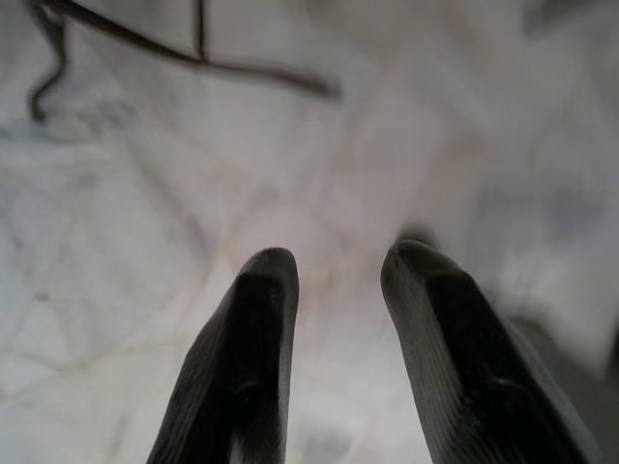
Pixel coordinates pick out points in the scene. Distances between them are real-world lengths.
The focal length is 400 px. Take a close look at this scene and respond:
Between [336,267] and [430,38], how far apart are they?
0.479m

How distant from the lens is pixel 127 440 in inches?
29.98

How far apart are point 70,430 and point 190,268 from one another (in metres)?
0.427

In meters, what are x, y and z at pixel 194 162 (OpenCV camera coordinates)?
(-0.225, -0.130, 0.757)

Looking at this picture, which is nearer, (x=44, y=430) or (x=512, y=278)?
(x=512, y=278)

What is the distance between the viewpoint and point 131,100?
2.610 ft

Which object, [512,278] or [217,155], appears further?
[217,155]

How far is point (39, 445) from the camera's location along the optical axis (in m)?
0.806

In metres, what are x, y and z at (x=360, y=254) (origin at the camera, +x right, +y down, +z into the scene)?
(0.079, 0.039, 0.650)

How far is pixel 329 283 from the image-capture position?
2.160ft

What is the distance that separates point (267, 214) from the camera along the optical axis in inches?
27.43

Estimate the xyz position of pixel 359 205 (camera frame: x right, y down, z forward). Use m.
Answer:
(0.078, -0.042, 0.658)

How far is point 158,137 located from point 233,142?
6.41 inches

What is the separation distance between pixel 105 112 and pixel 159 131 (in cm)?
13.0

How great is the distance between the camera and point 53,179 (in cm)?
82.3

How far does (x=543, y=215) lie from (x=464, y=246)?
13.0 centimetres

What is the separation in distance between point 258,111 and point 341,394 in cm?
52.5

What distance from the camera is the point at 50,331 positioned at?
808 mm

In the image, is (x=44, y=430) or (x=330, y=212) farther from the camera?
(x=44, y=430)

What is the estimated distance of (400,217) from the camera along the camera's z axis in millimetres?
643

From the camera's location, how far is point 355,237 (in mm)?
654
